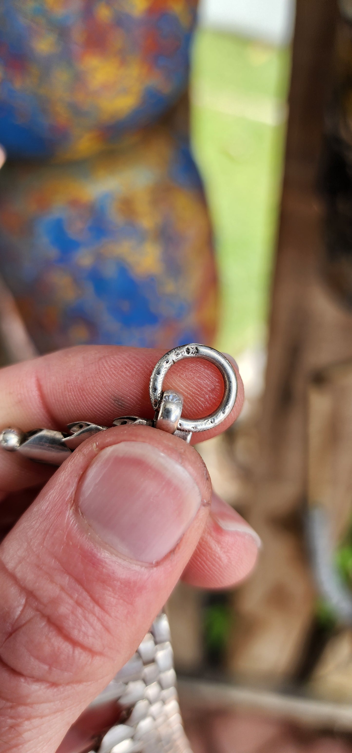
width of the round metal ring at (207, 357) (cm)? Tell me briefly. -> 1.2 centimetres wide.
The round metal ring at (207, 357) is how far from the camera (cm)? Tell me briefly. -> About 9.9 centimetres from the camera.
